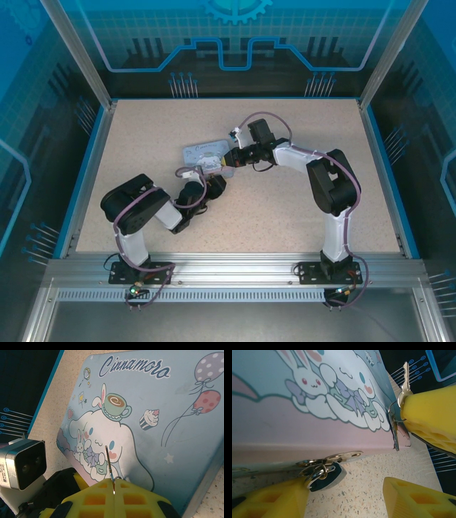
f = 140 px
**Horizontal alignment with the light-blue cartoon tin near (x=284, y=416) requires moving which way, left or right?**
The light-blue cartoon tin near (x=284, y=416) is positioned to the gripper's left.

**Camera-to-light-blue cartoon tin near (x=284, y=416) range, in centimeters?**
From the lens, the light-blue cartoon tin near (x=284, y=416) is about 3.5 cm away.

